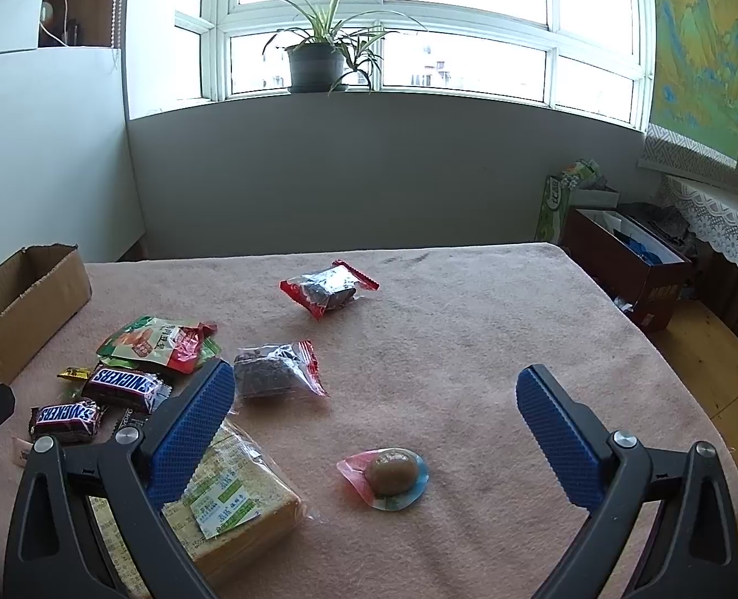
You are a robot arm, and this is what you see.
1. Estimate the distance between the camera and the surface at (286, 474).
173 millimeters
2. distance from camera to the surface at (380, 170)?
762 millimeters
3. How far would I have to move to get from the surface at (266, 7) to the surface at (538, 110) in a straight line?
1191 millimeters
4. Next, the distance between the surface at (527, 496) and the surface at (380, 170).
739 millimeters
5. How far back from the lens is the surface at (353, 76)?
694 millimeters
